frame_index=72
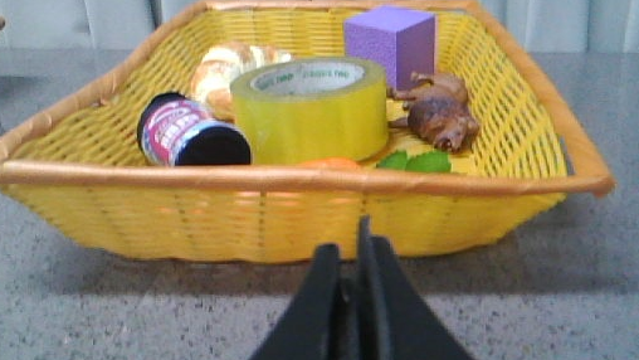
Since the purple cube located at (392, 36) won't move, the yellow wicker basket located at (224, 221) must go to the right in the image to meet it.
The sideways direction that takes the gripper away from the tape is right.
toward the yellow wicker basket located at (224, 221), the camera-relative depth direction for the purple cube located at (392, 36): closer
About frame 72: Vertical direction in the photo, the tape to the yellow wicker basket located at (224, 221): down.
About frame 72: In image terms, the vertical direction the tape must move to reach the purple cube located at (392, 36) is up.
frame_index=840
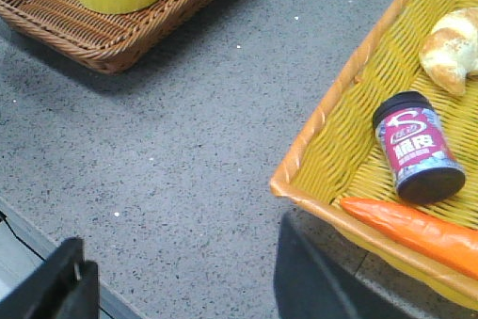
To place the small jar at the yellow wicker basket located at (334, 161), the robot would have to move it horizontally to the left in the image.
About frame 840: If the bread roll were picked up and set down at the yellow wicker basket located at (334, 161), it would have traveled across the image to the left.
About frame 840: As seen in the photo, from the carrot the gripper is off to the left.
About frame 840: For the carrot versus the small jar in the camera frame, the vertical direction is down.
